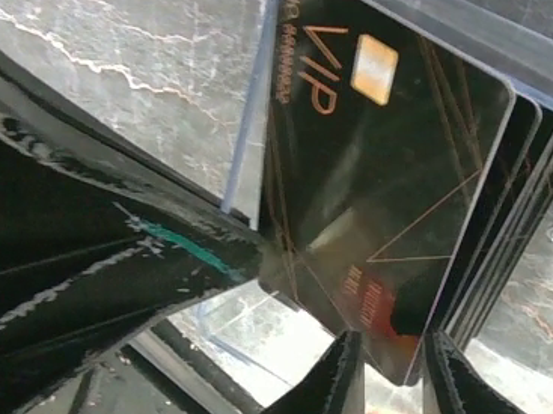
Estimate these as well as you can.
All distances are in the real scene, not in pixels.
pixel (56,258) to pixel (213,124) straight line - 11.4 cm.
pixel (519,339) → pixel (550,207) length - 4.5 cm.
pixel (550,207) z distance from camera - 17.3 cm.
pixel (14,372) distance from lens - 13.4 cm.
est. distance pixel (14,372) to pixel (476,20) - 13.5 cm.
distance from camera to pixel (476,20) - 16.8 cm.
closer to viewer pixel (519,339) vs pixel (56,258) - Pixel (56,258).
